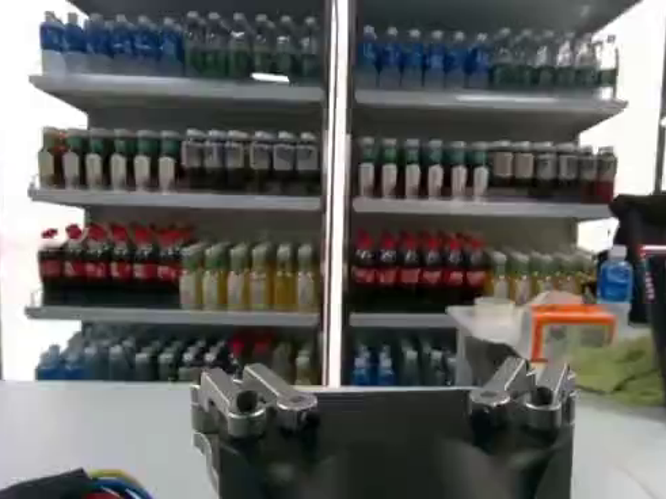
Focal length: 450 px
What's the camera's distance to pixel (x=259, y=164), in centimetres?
144.2 cm
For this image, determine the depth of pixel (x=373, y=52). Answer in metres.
1.428 m
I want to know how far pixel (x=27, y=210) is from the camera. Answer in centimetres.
201.7 cm
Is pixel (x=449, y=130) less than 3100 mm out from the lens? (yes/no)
Yes
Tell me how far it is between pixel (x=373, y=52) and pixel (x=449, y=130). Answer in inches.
16.3 in
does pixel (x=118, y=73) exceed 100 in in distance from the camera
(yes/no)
No
